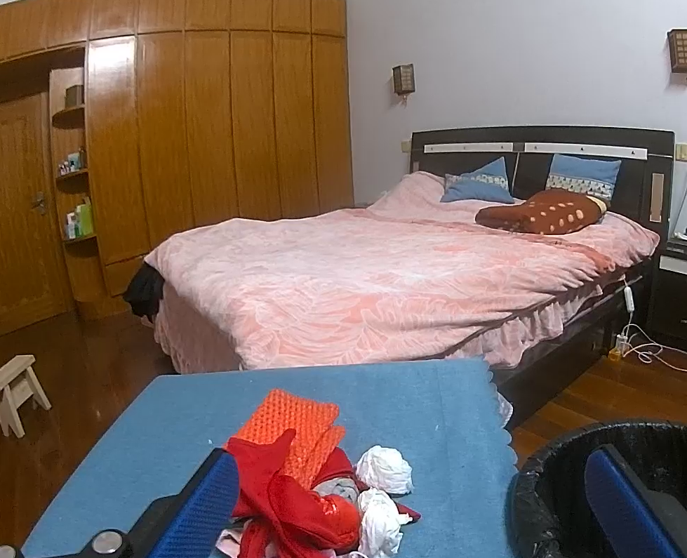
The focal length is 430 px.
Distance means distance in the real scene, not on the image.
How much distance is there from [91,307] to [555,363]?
10.226 ft

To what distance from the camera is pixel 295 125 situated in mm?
3517

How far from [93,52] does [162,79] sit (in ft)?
2.023

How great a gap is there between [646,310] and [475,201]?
3.603 ft

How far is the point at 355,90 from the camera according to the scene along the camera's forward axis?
143.80 inches

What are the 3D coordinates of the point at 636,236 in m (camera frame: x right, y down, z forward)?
(1.356, -0.239, 1.679)

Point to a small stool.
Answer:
(15, 392)

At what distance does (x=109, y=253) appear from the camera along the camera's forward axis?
9.331 ft

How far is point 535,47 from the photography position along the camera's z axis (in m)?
2.176

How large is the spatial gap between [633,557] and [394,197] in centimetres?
277.0

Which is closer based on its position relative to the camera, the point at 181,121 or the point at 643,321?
the point at 643,321

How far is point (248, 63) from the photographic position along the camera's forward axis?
123.52 inches

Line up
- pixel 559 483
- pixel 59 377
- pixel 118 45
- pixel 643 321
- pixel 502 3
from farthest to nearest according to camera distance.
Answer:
pixel 118 45 → pixel 502 3 → pixel 59 377 → pixel 643 321 → pixel 559 483

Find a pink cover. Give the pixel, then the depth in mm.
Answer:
[384,283], 1082 mm

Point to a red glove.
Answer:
(290, 512)

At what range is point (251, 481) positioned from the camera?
326mm

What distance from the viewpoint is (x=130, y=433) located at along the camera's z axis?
22.26 inches

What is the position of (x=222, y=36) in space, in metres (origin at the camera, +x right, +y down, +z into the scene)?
(-1.024, -1.934, 2.957)

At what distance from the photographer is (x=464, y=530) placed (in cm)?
34.5

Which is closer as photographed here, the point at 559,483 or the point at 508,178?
the point at 559,483
